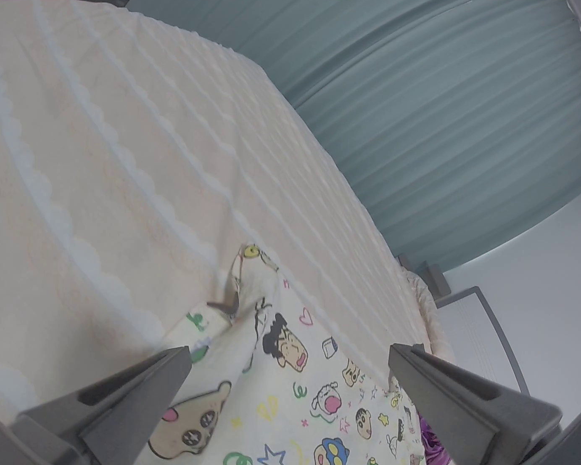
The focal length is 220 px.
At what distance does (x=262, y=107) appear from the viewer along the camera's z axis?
57.2cm

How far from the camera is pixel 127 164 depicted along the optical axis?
0.15m

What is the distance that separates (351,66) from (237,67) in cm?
80.3

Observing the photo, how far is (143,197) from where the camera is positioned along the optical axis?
0.16 metres

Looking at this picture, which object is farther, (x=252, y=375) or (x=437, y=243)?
(x=437, y=243)

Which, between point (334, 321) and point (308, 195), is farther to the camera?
point (308, 195)

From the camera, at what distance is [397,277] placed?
3.333 feet

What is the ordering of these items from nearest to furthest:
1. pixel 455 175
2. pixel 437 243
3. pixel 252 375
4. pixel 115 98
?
pixel 252 375, pixel 115 98, pixel 455 175, pixel 437 243

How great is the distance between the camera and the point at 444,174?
123.7cm

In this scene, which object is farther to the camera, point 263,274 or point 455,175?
point 455,175

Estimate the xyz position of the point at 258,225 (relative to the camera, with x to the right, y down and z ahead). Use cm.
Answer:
(-4.0, -0.9, 26.9)

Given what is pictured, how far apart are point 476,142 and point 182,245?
166.8cm

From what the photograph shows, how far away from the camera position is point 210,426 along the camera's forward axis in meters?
0.09

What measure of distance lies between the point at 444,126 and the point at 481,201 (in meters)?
0.62

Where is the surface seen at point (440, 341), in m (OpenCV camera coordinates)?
(0.758, 0.541, 0.890)

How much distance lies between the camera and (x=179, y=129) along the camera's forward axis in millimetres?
233

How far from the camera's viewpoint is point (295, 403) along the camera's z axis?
164 mm

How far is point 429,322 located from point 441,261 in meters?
0.83

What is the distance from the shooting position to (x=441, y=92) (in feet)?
3.28

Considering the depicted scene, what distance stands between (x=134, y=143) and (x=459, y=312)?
6.265 feet

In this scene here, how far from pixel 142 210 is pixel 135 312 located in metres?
0.08

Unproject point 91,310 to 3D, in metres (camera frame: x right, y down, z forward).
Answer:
(-0.112, 0.042, 0.091)

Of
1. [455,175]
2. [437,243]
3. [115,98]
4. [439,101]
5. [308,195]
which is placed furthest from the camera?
[437,243]
